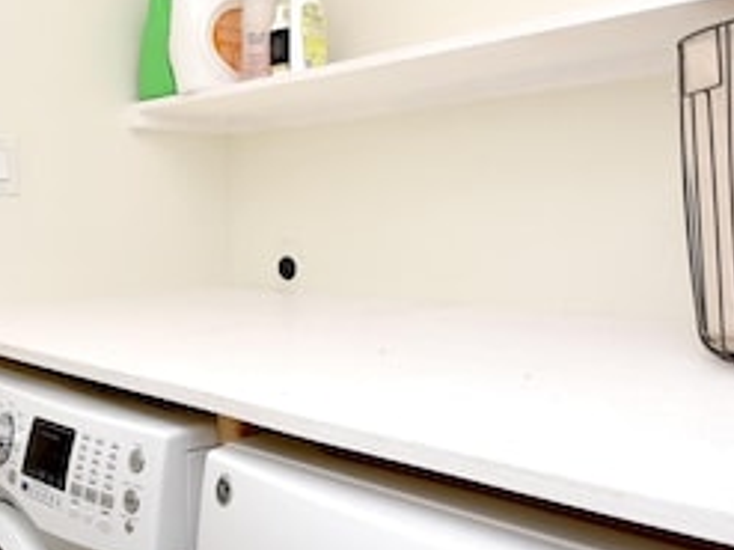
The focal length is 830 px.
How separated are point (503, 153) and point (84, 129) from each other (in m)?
0.93

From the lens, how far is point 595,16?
1.15m

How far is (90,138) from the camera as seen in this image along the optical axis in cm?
183

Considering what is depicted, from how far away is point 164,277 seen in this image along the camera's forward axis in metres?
2.00

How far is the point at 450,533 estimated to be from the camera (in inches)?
27.6

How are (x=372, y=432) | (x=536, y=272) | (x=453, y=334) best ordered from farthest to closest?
1. (x=536, y=272)
2. (x=453, y=334)
3. (x=372, y=432)

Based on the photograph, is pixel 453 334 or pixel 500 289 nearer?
pixel 453 334

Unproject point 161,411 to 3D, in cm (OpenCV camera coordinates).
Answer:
(-27, 18, 106)

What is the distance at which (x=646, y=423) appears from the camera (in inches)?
31.4

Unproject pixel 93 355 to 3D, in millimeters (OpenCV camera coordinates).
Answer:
(-381, 110, 1109)

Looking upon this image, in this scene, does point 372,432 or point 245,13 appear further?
point 245,13

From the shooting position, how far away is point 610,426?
2.57 ft

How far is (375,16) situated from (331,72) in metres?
0.44

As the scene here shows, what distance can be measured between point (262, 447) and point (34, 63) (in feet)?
3.96

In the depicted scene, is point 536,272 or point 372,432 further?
point 536,272

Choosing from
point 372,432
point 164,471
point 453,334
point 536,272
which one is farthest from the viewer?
point 536,272

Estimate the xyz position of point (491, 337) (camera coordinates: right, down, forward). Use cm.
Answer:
(18, 9, 130)

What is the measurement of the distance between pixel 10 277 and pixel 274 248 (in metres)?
0.64

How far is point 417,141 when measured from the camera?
68.6 inches

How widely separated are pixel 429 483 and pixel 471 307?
852 millimetres

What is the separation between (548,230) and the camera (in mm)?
1570

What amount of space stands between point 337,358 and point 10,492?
0.51 metres

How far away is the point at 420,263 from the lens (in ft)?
5.76
